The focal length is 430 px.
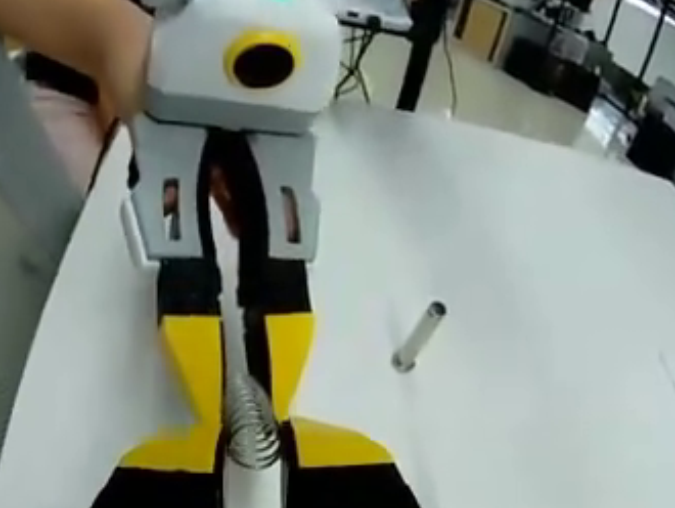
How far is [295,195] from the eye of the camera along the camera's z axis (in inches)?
7.25

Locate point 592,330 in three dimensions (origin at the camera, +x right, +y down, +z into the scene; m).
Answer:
(0.257, 0.075, 0.372)

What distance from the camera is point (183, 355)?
0.470 feet

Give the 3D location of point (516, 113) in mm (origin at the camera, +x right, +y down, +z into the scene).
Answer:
(1652, -1199, 3515)

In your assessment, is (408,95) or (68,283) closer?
(68,283)

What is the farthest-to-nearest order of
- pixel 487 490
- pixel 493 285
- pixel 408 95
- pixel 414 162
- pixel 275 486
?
pixel 408 95 > pixel 414 162 > pixel 493 285 > pixel 487 490 > pixel 275 486

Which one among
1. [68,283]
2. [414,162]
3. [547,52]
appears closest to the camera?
[68,283]

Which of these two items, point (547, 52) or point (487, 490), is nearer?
point (487, 490)

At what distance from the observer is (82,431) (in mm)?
192

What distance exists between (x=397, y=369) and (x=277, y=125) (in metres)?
0.183

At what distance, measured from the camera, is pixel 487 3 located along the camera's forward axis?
430.9 centimetres

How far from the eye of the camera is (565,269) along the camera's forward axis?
436 mm

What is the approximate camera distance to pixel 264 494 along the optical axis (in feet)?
0.658

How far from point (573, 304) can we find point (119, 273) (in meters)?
0.415

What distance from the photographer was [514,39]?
14.127ft

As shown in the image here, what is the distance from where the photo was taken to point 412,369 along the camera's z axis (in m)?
0.288

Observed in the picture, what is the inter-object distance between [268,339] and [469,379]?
7.48 inches

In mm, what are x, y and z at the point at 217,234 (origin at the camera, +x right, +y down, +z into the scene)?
(-96, -16, 340)

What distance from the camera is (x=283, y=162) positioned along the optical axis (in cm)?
18.5

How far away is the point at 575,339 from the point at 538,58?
5.081 m

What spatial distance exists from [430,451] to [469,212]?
28.7cm

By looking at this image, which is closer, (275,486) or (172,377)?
(275,486)

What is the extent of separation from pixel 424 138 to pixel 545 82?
486.1cm
